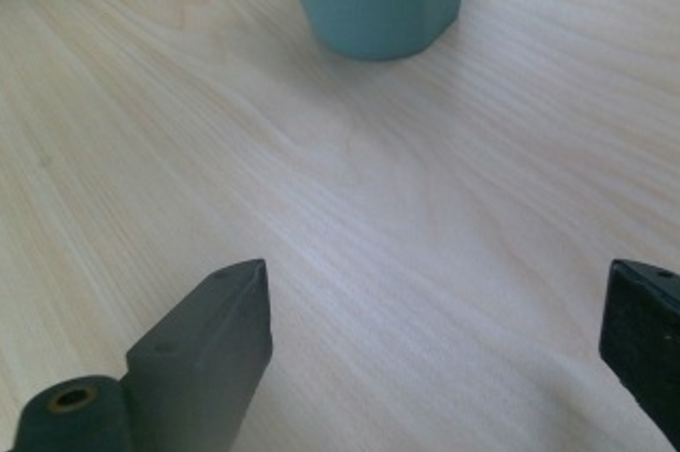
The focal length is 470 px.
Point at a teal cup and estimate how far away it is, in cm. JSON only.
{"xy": [378, 24], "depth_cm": 18.8}
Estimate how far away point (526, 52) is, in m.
0.199
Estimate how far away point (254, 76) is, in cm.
21.0
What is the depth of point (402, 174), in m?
0.173
